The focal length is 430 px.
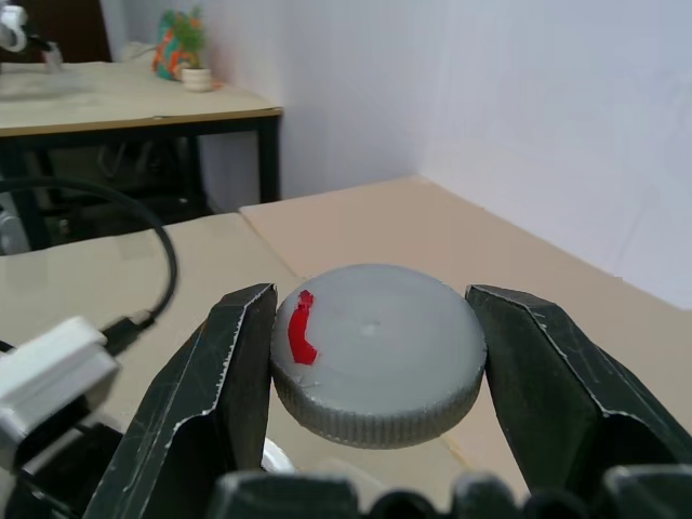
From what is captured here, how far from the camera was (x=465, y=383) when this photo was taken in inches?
3.21

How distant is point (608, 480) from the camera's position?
55mm

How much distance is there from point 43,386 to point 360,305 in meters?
0.12

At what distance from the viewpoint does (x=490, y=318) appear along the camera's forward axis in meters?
0.09

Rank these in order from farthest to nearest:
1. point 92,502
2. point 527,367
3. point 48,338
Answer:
point 48,338, point 527,367, point 92,502

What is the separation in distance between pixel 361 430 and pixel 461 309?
0.124ft

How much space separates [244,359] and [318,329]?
0.03 metres

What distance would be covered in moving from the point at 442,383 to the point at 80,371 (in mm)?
139

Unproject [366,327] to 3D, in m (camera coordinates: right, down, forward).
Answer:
(0.006, 0.015, 0.091)

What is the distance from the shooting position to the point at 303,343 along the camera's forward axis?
3.50 inches

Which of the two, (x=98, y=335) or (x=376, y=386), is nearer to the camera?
(x=376, y=386)

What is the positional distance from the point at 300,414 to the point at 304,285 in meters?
0.03

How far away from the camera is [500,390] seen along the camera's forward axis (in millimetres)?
84

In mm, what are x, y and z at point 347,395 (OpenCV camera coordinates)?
(1, 26, 79)

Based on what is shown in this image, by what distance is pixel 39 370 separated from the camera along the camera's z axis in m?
0.14

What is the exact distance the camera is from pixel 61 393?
15.0 cm

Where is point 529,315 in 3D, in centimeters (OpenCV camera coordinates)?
(3.3, 1.0, 7.4)

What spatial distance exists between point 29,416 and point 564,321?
16.7 cm

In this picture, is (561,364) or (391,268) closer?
(561,364)

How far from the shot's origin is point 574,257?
25.39 inches

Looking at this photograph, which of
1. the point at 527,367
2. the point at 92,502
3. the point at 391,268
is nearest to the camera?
the point at 92,502

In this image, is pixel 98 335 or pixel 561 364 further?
pixel 98 335

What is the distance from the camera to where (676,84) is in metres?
0.51
